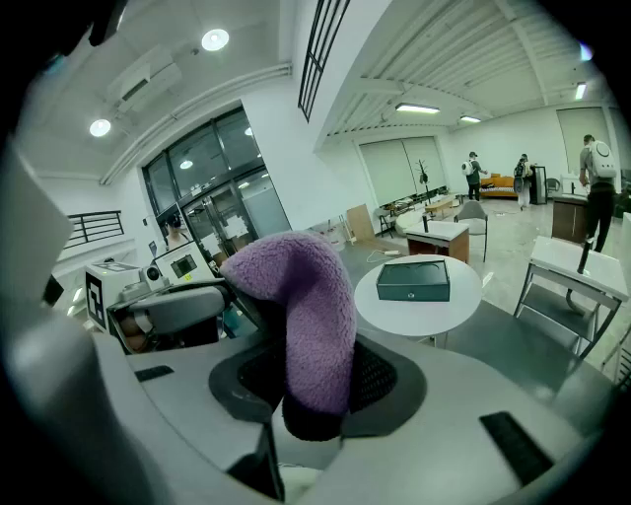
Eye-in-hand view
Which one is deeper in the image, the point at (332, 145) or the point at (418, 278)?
The point at (332, 145)

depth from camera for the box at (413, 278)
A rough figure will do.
Around 0.5 meters

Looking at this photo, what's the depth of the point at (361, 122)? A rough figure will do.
Around 2.7 meters

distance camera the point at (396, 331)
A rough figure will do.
Around 0.4 meters

